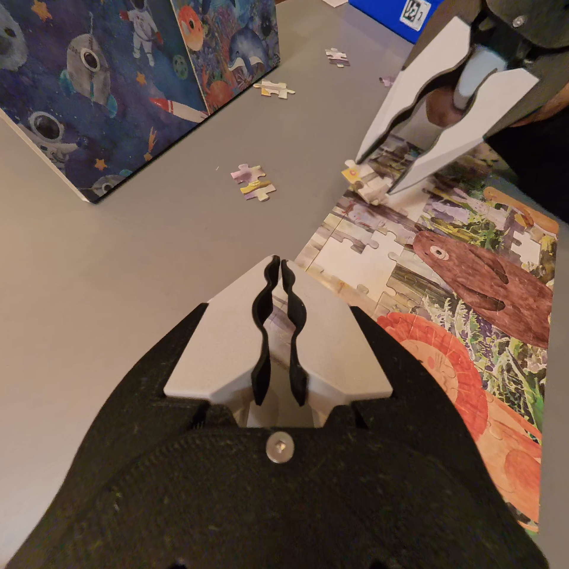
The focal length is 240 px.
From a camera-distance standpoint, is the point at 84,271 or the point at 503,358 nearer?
the point at 84,271

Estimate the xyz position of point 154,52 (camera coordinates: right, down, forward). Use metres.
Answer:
(-0.103, -0.184, 0.189)

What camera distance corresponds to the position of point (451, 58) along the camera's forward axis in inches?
6.43

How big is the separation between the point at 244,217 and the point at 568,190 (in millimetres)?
341

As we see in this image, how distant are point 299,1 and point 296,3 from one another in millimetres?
11

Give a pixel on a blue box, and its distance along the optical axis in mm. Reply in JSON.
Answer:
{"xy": [385, 18], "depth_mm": 413}

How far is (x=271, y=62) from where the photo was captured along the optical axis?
301mm

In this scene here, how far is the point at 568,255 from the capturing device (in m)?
0.250

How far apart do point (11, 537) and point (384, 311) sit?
243 millimetres

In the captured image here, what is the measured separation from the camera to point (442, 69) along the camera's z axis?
0.166 m

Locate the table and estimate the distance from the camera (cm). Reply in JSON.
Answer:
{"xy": [254, 181], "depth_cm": 22.7}

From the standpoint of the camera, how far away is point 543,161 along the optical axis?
0.255m

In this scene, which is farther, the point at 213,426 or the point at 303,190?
the point at 303,190

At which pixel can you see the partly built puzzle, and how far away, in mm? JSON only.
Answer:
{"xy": [431, 308], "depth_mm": 199}

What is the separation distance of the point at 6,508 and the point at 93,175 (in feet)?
0.664

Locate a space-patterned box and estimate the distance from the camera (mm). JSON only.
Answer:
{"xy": [92, 92], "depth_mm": 165}

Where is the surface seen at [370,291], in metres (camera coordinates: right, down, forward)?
(0.071, 0.006, 0.197)

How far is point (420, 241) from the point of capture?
227 millimetres

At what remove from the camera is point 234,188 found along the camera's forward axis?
8.69 inches

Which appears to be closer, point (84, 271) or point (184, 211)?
point (84, 271)

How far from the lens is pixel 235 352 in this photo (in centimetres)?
7.6
